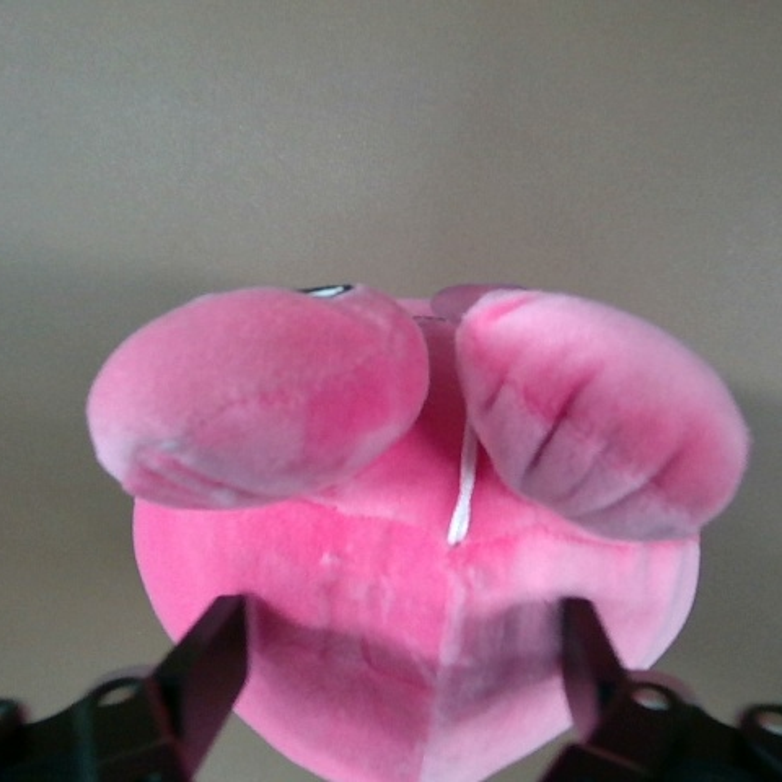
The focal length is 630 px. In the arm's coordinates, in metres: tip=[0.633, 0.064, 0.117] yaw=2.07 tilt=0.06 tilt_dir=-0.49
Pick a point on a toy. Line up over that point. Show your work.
Toy: pixel (406, 473)
Going straight down, the gripper lands at: (410, 622)
Offset right in the image ≈ 0.001 m
Offset up in the image ≈ 0.041 m
Image right, in the arm's axes = (cos(yaw), sin(yaw)) = (cos(2.07), sin(2.07)) = (-0.479, 0.878)
Image up, in the arm's axes = (-sin(yaw), cos(yaw)) = (-0.878, -0.479)
Move = offset right * image right + offset up * image up = 0.001 * (-0.479, 0.878) + 0.041 * (-0.878, -0.479) = (-0.036, -0.019) m
New position = tip + move = (0.633, 0.064) + (-0.036, -0.019) = (0.597, 0.045) m
Distance to move = sqrt((-0.036)^2 + (-0.019)^2) = 0.041 m
Already lined up (within 0.02 m)? 0.041 >= 0.02, so no
